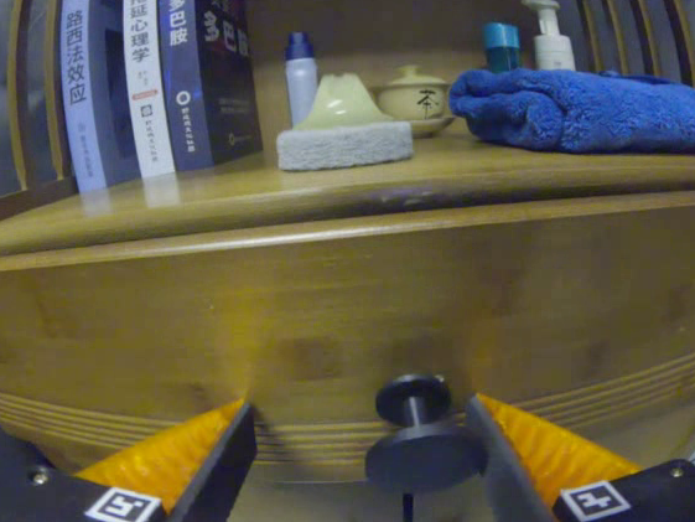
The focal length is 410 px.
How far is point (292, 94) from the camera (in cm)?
35.7
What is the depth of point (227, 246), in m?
0.12
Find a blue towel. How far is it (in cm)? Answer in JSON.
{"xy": [565, 110], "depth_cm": 17.9}
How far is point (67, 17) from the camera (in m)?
0.23
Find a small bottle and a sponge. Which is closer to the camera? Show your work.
Small bottle: at (300, 55), depth ~ 34.9 cm
Sponge: at (311, 148), depth ~ 19.0 cm
Compare the depths: 19.0 < 34.9
Closer: sponge
